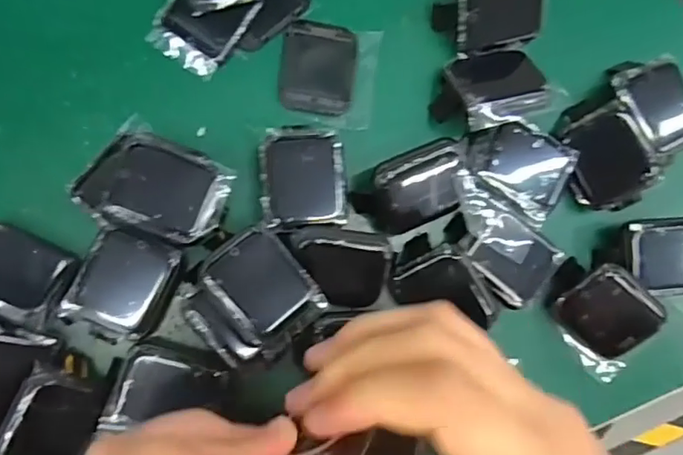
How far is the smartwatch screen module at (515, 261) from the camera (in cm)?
25.3
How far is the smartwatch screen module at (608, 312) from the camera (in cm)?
25.7
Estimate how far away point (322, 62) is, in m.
0.251
